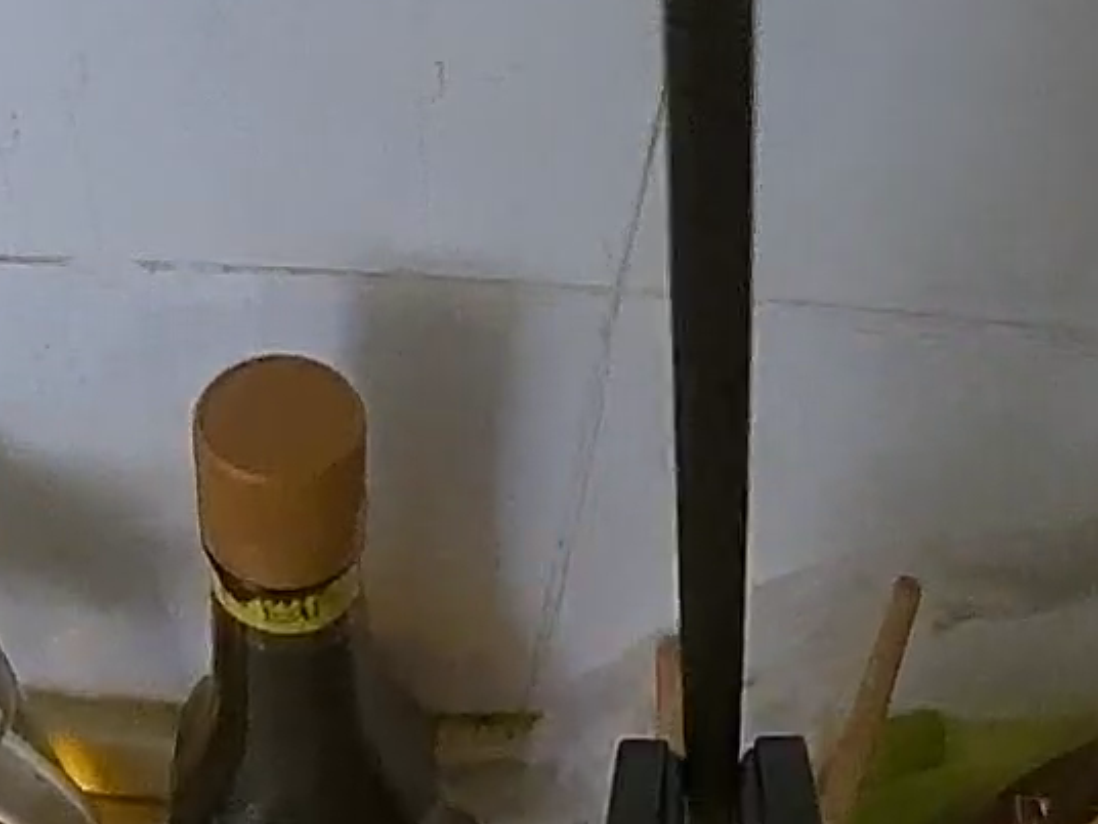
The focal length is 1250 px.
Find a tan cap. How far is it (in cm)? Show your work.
Position in the image: (283, 427)
Edge pixels: (279, 355), (279, 589)
Size in pixels = 589 - 355 = 234 px
Actual size ≈ 4.4 cm
Distance from the camera = focal length · actual size / size in pixels = 1250 · 4.4 / 234 = 23.5 cm
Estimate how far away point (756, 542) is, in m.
0.34
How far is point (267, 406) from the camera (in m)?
0.22
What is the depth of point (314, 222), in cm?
24.5
